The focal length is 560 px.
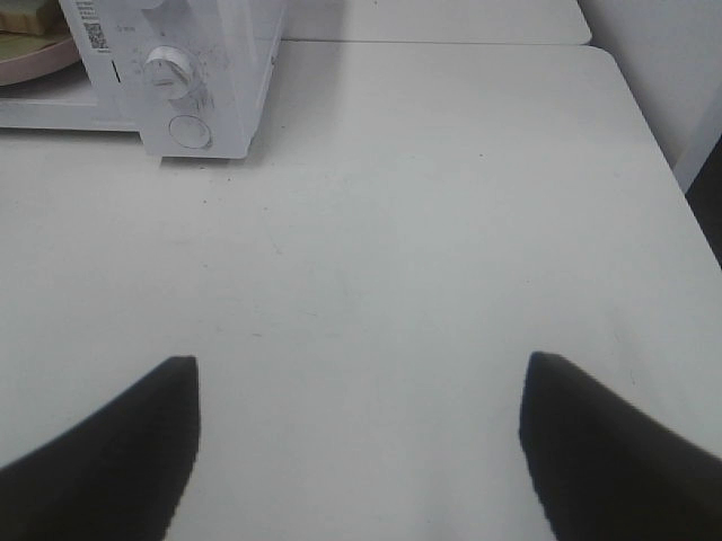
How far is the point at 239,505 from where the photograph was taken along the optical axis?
0.337m

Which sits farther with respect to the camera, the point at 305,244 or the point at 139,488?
the point at 305,244

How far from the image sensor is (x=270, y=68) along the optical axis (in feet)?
1.984

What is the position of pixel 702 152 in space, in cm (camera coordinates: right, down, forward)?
(34.5, -9.7, 57.5)

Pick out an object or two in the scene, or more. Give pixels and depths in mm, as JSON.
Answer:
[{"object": "round white button", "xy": [190, 132], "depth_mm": 501}, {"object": "white microwave oven", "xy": [216, 58], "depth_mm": 445}]

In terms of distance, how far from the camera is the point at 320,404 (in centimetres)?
37.8

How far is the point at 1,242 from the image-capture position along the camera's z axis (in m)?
0.475

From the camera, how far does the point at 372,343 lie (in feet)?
1.342

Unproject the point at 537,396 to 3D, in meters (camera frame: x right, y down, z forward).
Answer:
(0.035, 0.029, 0.112)

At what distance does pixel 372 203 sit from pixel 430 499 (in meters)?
0.257

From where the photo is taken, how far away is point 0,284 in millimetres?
446

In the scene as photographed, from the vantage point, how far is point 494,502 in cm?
33.6

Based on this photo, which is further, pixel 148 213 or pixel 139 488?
pixel 148 213

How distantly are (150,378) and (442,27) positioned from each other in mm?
707

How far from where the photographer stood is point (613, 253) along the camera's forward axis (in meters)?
0.471

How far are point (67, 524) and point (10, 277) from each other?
454 mm

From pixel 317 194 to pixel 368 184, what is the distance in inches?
1.92

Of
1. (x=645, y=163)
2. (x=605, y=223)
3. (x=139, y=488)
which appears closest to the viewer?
(x=139, y=488)
